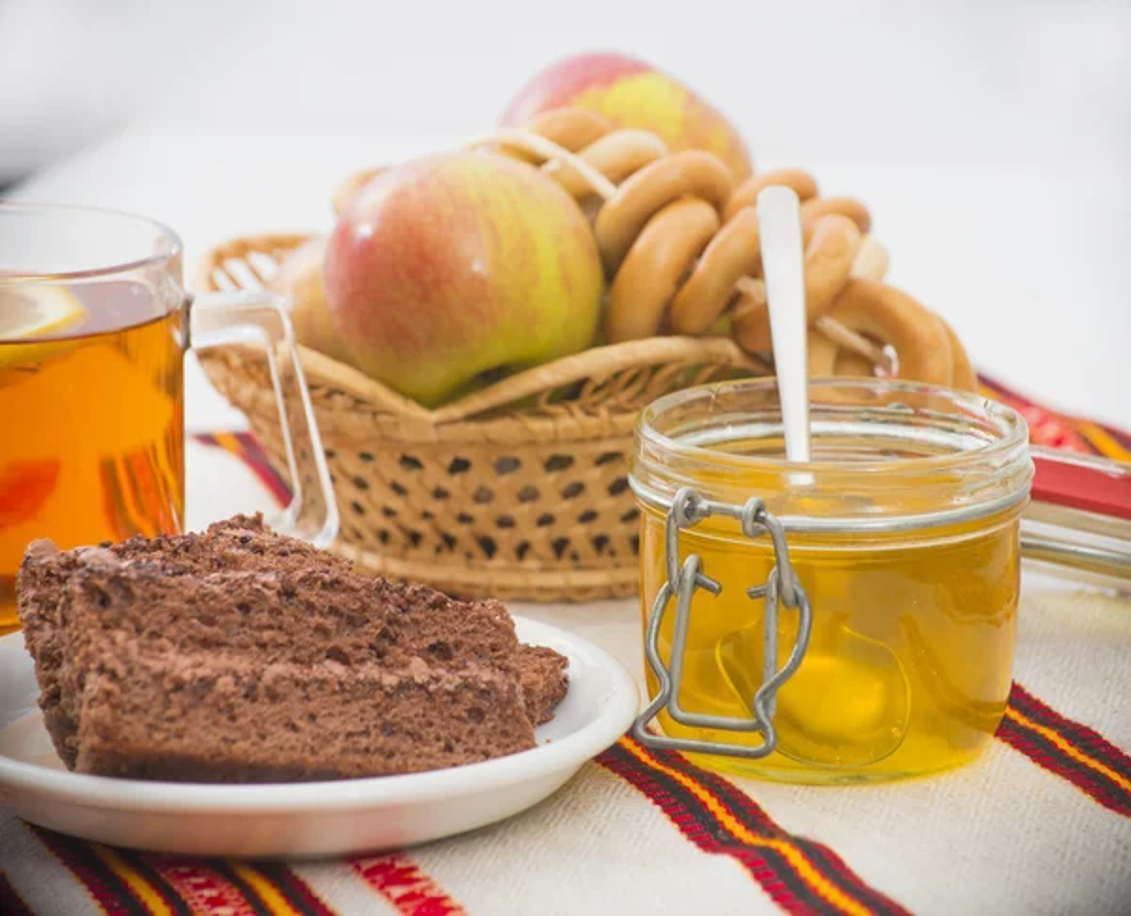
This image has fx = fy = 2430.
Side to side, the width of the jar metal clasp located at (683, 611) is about four centimetres.
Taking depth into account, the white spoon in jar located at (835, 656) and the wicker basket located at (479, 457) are sixteen centimetres apart.
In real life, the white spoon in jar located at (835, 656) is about fourteen centimetres long.
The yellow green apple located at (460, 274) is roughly eight centimetres across.
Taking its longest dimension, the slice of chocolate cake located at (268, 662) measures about twelve centimetres.
